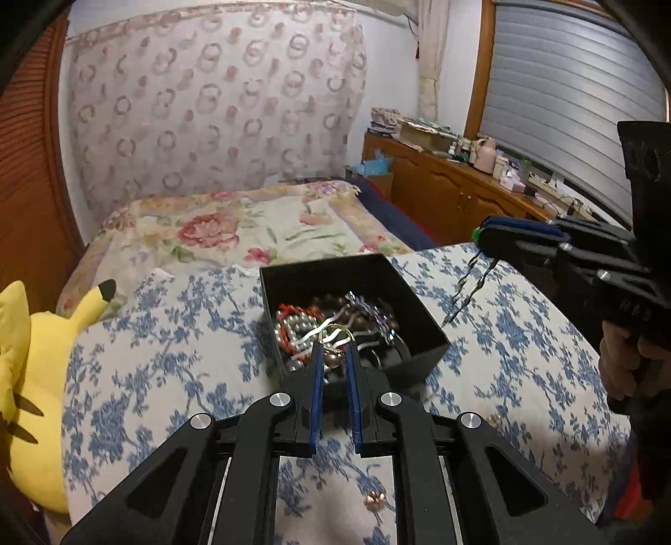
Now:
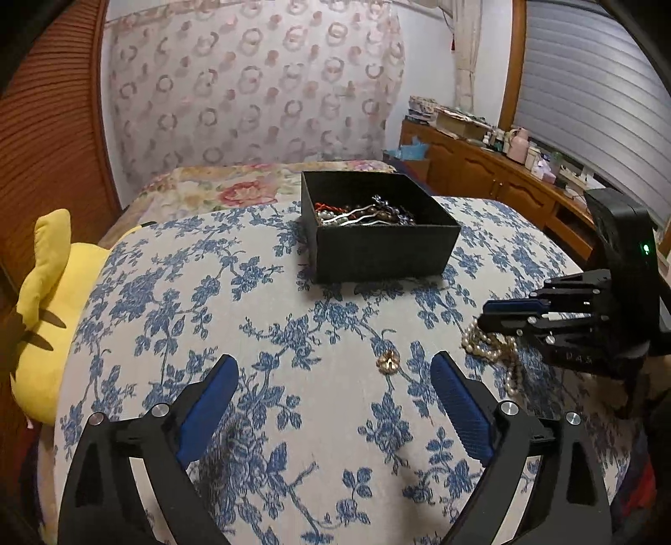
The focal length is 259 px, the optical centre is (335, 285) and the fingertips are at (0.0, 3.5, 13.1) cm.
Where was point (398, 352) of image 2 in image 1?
[384, 487]
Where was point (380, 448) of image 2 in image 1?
out of view
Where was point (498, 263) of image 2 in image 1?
[483, 343]
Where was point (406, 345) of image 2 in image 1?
[390, 479]
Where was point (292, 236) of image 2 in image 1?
[257, 347]
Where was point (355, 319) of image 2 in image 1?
[338, 459]
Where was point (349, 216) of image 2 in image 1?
[320, 333]
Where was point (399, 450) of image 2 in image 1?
out of view
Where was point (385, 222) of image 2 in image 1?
[362, 333]
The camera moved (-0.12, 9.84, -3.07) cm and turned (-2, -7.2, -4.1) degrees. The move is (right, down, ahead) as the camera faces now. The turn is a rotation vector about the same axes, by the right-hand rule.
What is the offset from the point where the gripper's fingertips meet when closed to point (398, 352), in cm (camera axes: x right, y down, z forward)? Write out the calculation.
In image 1: (384, 487)
Lens distortion: too large to triangulate
Depth ~ 17.5 cm
Right of the camera ~ 4.5 cm
Down from the camera ~ 4.8 cm
Offset = (right, down, depth) - fingertips = (4.5, 4.8, 17.5) - (0.0, 3.5, 13.1) = (4.5, 1.3, 4.4) cm
Between the fingers? no
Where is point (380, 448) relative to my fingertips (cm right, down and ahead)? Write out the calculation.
In image 1: out of view, so can't triangulate
Depth ~ 12.5 cm
Right of the camera ~ 2.6 cm
Down from the camera ~ 9.3 cm
Offset = (right, down, depth) - fingertips = (2.6, 9.3, 12.5) - (0.0, 3.5, 13.1) = (2.6, 5.8, -0.6) cm
Between the fingers? no
